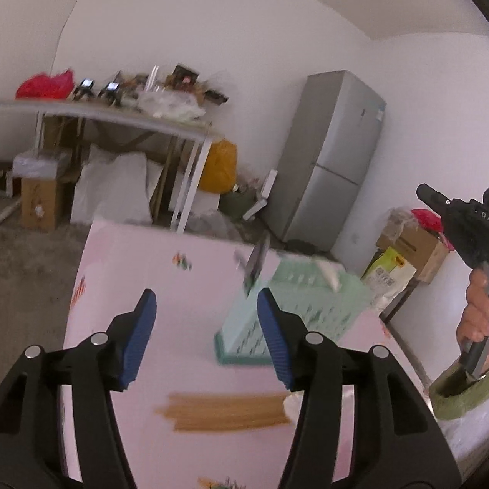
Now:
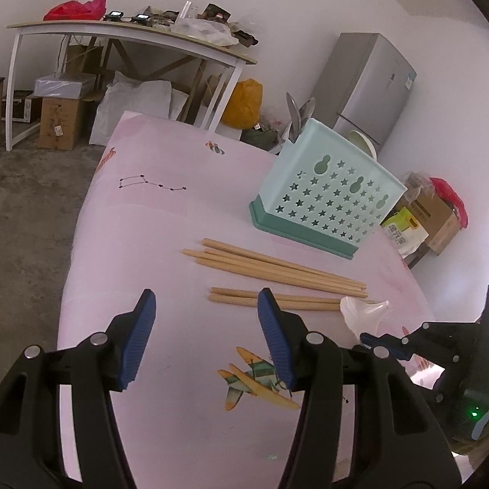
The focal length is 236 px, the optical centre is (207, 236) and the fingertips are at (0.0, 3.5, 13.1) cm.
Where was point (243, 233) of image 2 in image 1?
[207, 375]
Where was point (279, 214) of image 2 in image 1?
[239, 355]
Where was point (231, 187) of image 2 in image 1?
[197, 317]
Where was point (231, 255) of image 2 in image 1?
[195, 403]
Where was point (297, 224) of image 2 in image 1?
[257, 358]
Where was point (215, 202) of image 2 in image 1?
[180, 344]
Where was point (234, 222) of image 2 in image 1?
[198, 365]
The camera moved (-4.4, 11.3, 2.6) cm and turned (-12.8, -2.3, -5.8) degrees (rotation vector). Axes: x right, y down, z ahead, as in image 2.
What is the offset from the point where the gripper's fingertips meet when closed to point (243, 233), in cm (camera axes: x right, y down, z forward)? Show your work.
Same point in image 1: (207, 375)
Lens distortion: too large to triangulate
Depth ≈ 26.0 cm
Right of the camera = (x − centre x) × depth / focal length = (243 − 207) × 26.0 / 236 = 4.0 cm
Down from the camera = (y − centre y) × depth / focal length = (233 − 236) × 26.0 / 236 = -0.3 cm
From the fingertips = (right, down, depth) − fingertips = (4.0, -0.3, 26.0) − (0.0, 3.5, 13.1) = (4.0, -3.8, 12.9) cm
If I closed now, would that point be between the fingertips? no
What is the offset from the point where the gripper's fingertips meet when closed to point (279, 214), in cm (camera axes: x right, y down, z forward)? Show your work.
Same point in image 1: (239, 355)
Lens distortion: too large to triangulate
Depth ≈ 26.8 cm
Right of the camera ≈ 8.5 cm
Down from the camera ≈ -2.6 cm
From the fingertips = (right, down, depth) − fingertips = (8.5, -2.6, 26.8) − (0.0, 3.5, 13.1) = (8.5, -6.1, 13.7) cm
If I closed now, would that point be between the fingertips? no
